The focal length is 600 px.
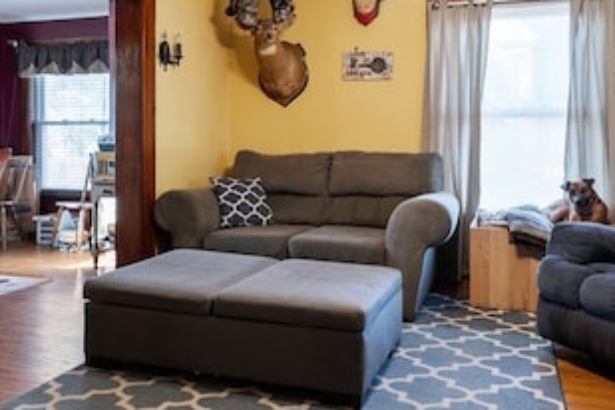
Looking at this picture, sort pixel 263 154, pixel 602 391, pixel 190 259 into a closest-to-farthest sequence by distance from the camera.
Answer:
pixel 602 391 → pixel 190 259 → pixel 263 154

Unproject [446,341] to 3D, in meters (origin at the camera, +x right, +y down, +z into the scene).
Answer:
(0.72, 0.68, 3.21)

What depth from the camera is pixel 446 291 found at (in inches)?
164

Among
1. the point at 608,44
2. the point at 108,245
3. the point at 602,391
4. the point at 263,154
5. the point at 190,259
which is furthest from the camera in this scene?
the point at 108,245

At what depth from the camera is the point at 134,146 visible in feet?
12.9

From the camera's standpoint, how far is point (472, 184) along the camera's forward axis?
4226 millimetres

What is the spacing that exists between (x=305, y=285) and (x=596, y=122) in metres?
2.40

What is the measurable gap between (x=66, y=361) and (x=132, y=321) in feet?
1.62

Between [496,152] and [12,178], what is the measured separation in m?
4.95

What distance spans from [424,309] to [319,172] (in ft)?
4.05

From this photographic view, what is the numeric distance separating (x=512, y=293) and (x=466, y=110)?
1.28 metres

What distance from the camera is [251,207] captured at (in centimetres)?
416

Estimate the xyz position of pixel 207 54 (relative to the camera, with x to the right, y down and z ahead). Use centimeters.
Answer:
(-77, -117, 459)

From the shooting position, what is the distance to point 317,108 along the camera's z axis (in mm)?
4670

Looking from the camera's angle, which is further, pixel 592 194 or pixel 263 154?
pixel 263 154

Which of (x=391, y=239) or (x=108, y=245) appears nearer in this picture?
(x=391, y=239)

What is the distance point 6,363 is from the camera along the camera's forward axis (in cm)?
303

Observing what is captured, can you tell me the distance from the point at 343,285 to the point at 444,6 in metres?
2.43

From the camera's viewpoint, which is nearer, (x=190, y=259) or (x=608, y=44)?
(x=190, y=259)

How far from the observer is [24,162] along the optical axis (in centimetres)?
649

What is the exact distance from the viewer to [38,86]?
6638 mm

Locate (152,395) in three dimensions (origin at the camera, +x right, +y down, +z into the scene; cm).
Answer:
(-63, 76, 265)

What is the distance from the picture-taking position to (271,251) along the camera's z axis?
12.2 feet
